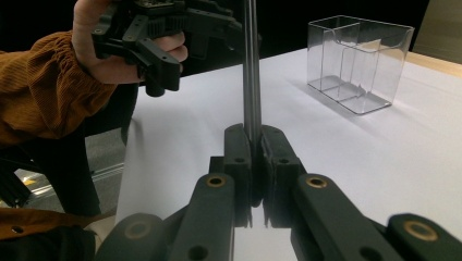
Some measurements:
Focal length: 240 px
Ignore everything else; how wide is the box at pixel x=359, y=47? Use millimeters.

130

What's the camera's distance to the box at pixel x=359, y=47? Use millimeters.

287

